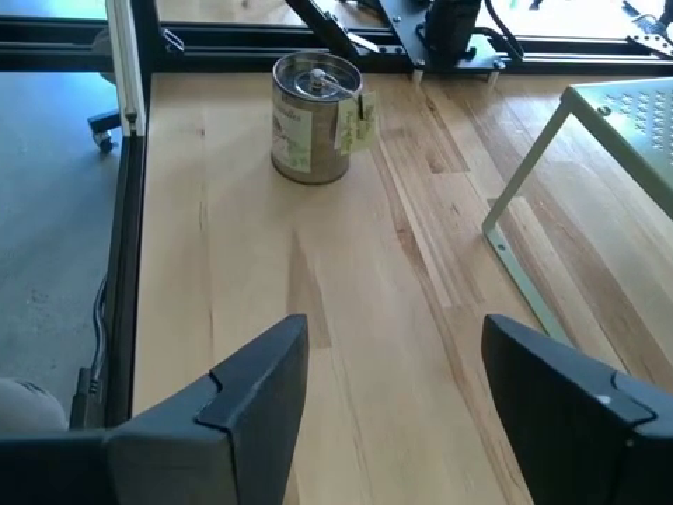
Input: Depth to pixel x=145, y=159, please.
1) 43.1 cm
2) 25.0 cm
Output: 1
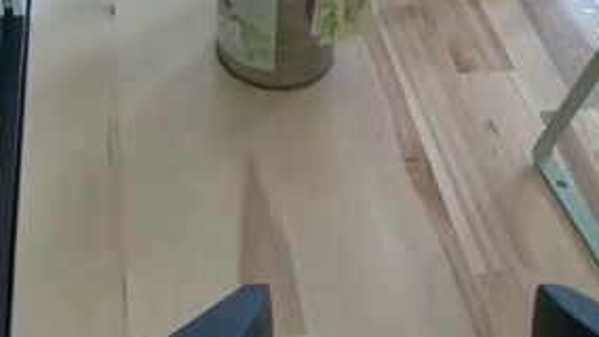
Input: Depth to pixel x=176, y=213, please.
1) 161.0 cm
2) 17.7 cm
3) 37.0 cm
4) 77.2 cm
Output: 3
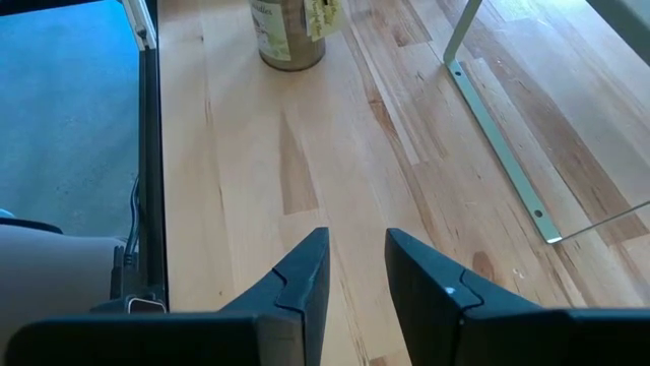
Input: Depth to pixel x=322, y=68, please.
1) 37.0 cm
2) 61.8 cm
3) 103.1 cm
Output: 1
